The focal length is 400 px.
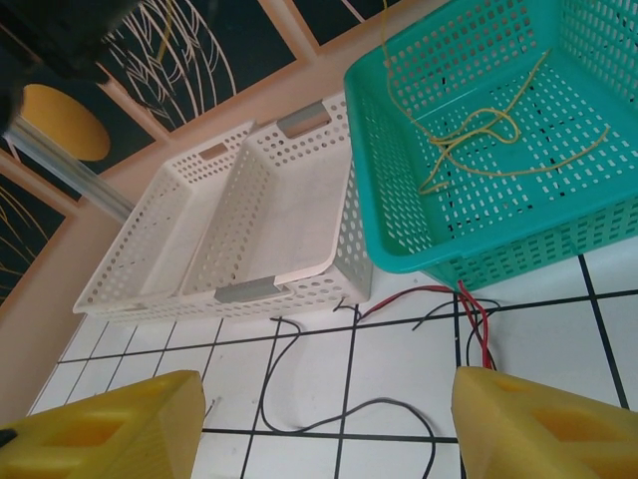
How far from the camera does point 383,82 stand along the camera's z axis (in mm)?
504

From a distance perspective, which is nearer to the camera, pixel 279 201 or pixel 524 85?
pixel 524 85

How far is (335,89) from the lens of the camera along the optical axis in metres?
0.638

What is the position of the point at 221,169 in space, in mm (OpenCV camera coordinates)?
(-183, -140, 741)

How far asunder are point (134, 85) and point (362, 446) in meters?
0.683

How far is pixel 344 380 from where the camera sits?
35.8cm

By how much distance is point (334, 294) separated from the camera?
38.9 centimetres

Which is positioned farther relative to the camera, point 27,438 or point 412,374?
point 412,374

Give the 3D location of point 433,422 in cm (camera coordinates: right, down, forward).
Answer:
(8.6, 13.5, 29.5)

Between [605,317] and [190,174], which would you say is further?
[190,174]

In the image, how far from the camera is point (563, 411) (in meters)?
0.070

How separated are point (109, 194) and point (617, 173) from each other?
949mm

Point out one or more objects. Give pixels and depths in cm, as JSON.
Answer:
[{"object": "teal basket", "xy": [399, 200], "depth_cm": 36.8}]

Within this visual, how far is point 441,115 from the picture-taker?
50.9 cm

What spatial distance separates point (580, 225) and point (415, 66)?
0.318 metres

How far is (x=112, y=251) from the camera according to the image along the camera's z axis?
66.1 centimetres

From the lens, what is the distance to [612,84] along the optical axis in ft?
1.225

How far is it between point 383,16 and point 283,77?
18.0cm
